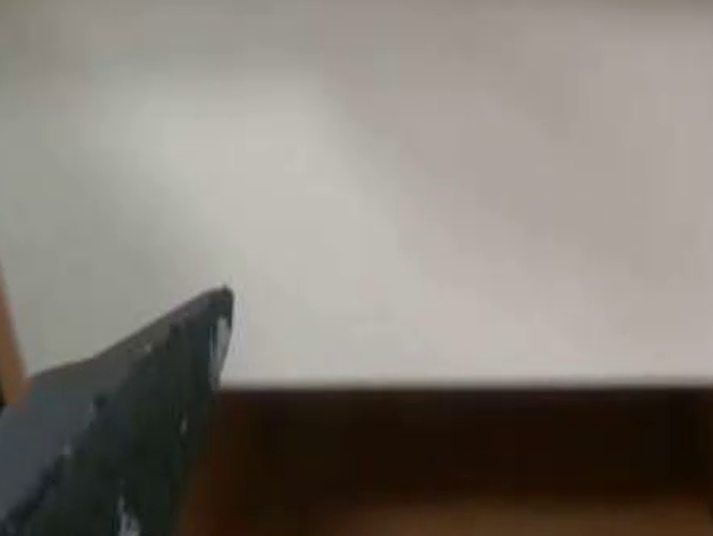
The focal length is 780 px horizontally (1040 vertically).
Prompt: Who's farther from the camera here, pixel [453, 352] or pixel [408, 463]?
Response: Pixel [408, 463]

Prompt: What's nearer the camera in this picture, pixel [662, 84] or pixel [107, 141]?
Response: Pixel [662, 84]

Prompt: Quick check: how far is pixel [632, 504] from the table seen at [429, 140]? Measure in inches.
Response: Approx. 15 inches

Prompt: What is the true 3D distance from pixel [408, 463] to pixel [235, 64]? Measure in inches.
Response: Approx. 15 inches

Prompt: Depth reading at the table seen at [429, 140]? Measure in inches.
Response: Approx. 12 inches

Prompt: How far does pixel [632, 504] lie from the point of view of this shot? Measure in inches.
Response: Approx. 22 inches

Prompt: Please determine how far apart pixel [453, 352] and pixel [557, 117] are. Measure in inches.
Response: Approx. 3 inches

Prompt: what's the real distance pixel [662, 84] to pixel [107, 141]
Measure in inches.
Response: Approx. 8 inches

